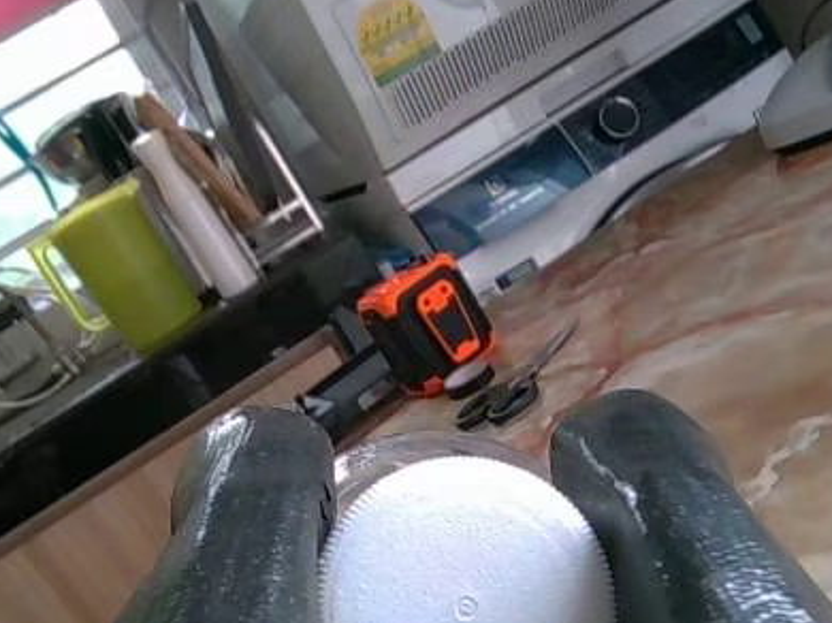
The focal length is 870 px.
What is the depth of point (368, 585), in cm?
8.2
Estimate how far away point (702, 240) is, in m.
0.675
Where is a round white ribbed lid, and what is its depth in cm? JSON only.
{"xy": [468, 581], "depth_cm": 8.1}
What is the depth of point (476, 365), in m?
0.685
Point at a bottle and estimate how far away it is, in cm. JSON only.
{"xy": [212, 244], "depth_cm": 109.3}
